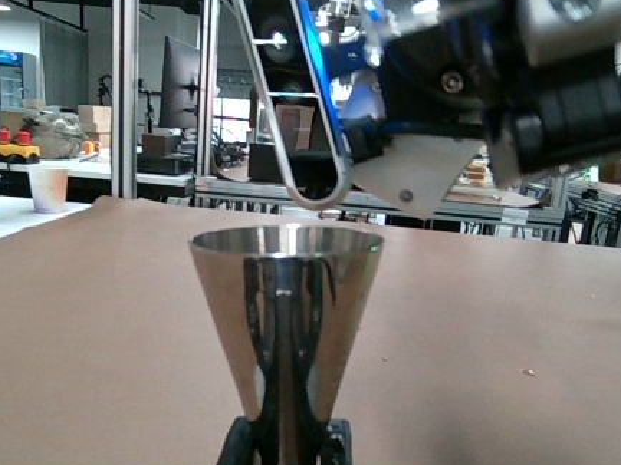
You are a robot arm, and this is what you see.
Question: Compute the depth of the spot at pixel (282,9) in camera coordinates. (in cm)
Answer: about 25 cm

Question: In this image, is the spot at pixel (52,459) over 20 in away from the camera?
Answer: no

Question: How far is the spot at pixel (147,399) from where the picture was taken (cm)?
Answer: about 40 cm

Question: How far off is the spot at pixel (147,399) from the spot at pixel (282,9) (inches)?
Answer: about 11 in

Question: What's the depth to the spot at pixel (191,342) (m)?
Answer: about 0.50 m

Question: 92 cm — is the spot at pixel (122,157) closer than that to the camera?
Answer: no

